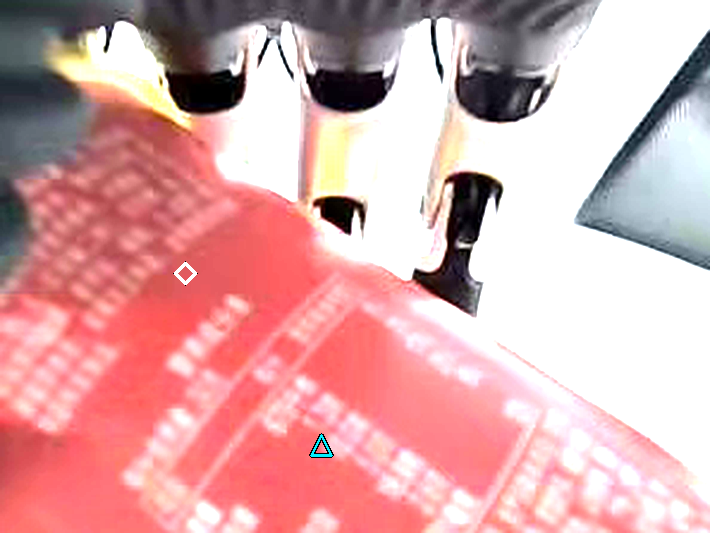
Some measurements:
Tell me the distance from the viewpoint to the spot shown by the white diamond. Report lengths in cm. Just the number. 9.1
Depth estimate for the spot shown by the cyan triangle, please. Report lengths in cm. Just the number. 8.2
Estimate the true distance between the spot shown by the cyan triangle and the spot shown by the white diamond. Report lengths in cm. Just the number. 2.7
